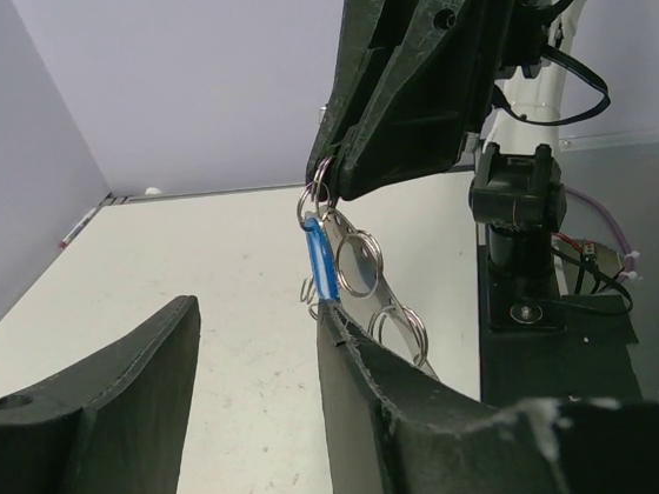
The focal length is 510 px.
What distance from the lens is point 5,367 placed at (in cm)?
65.5

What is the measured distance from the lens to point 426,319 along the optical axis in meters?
0.578

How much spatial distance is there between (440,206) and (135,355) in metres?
0.681

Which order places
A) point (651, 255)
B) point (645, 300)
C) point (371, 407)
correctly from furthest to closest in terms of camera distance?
point (651, 255) > point (645, 300) > point (371, 407)

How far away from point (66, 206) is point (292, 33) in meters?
0.548

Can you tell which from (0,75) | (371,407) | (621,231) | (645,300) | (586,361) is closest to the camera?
(371,407)

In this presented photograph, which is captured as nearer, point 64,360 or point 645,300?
point 645,300

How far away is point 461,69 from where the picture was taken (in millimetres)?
215

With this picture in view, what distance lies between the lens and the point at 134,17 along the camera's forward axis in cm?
81.8

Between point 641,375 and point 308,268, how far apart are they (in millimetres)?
381

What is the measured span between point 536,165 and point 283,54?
1.553 feet

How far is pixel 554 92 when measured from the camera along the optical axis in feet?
1.607

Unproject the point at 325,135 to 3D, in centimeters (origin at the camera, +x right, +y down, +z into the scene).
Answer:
(-0.2, -4.1, 18.9)

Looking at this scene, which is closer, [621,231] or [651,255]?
[651,255]

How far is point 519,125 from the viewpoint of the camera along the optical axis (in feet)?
1.630

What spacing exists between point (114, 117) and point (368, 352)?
986 mm

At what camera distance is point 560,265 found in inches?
23.77

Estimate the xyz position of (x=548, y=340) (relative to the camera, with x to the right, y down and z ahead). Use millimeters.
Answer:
(212, 91, 519)

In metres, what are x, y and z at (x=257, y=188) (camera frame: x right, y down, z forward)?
(-0.131, -0.104, 0.907)

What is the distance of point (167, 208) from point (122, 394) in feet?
2.915

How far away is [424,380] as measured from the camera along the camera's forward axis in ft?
0.286

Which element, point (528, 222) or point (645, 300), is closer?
point (528, 222)

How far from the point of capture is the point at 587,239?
628 millimetres
